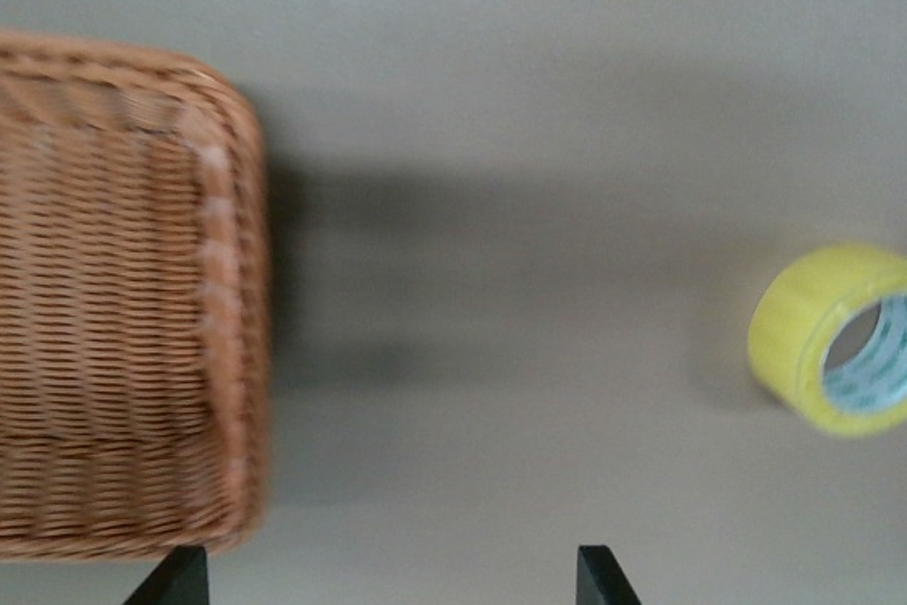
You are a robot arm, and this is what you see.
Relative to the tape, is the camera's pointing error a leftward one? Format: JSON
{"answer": "yes"}
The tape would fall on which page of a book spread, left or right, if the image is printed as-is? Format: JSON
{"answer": "right"}
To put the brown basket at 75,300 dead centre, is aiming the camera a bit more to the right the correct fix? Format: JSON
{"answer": "no"}
